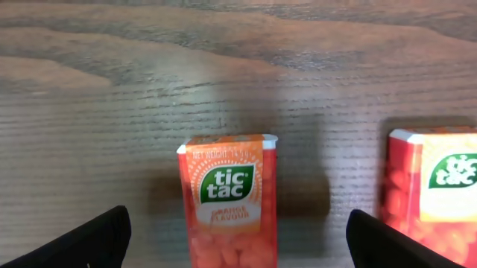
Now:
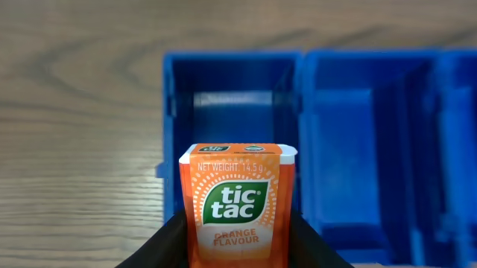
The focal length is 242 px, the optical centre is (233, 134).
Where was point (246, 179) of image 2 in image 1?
moved
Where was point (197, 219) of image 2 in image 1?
moved
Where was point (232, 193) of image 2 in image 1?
moved
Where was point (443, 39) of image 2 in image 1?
out of view
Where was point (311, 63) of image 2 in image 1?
out of view
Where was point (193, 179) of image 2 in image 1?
moved
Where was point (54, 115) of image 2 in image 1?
out of view
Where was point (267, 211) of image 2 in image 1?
moved
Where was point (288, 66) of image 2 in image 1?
out of view
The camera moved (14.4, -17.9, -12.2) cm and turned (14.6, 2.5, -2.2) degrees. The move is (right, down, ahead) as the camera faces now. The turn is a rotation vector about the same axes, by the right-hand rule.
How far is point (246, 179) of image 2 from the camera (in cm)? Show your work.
Match in image 1: it moved, so can't triangulate
Depth ≈ 7.6 cm
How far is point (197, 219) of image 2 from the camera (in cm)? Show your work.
Match in image 1: it moved, so can't triangulate
Depth ≈ 7.9 cm
